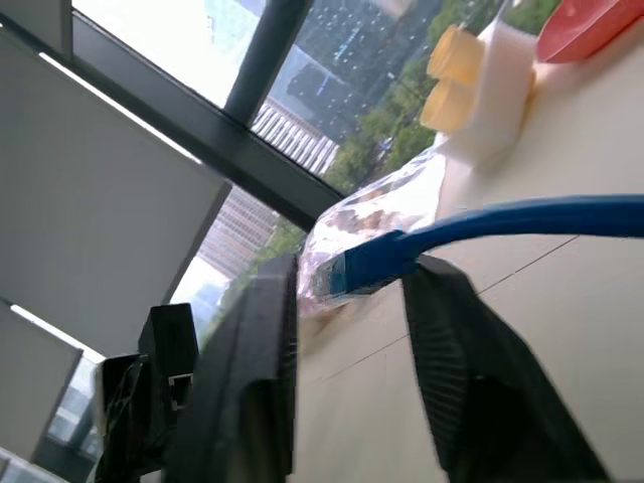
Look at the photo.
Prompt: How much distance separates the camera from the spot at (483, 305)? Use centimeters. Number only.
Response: 7.8

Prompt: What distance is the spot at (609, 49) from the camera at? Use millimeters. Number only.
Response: 351

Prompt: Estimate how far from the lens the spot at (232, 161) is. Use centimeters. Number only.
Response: 88.1

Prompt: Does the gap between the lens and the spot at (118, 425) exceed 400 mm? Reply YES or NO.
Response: NO

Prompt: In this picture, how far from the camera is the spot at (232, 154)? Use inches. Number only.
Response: 34.9

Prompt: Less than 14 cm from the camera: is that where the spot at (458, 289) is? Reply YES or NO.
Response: YES

